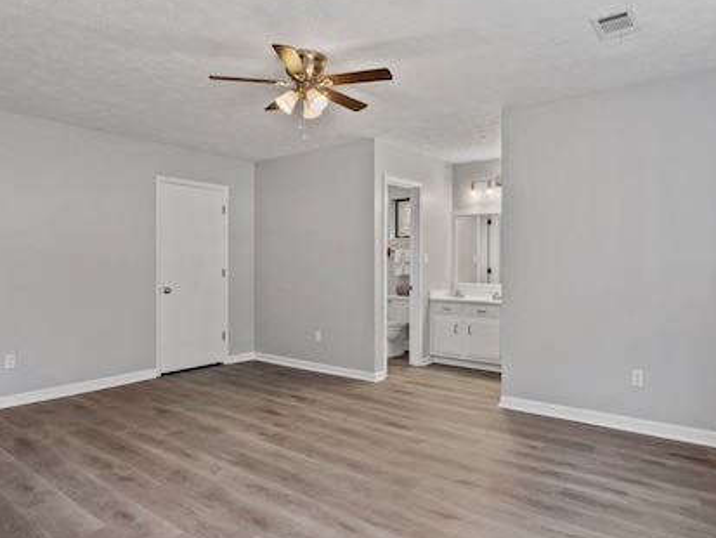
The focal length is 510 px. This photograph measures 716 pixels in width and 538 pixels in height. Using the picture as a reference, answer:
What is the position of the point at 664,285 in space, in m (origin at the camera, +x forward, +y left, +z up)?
(3.51, -2.16, -0.12)

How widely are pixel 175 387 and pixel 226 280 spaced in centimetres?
154

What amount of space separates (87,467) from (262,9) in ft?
9.26

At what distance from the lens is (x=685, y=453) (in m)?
3.23

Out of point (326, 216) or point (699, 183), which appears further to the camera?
point (326, 216)

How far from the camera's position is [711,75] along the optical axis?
330 cm

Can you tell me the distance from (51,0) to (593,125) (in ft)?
11.6

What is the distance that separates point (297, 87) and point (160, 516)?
2.46 meters

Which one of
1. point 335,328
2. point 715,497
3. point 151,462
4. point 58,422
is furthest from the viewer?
point 335,328

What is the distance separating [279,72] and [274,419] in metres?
2.60

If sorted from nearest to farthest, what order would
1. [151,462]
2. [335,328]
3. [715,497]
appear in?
[715,497] < [151,462] < [335,328]

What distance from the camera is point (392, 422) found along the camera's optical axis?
13.0 feet

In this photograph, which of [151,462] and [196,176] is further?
[196,176]

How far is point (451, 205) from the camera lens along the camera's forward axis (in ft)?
21.7

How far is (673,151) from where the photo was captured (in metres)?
3.46

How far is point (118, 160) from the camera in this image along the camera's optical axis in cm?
516

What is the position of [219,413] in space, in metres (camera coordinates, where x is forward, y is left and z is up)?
(4.23, 1.13, -1.19)

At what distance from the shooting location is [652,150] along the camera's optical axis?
140 inches

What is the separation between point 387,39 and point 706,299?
2.69 metres

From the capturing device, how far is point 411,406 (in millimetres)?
4373

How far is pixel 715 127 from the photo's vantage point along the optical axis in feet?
10.8

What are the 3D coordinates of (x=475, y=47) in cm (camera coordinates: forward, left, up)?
(300, -71, 132)

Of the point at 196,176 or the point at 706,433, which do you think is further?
the point at 196,176
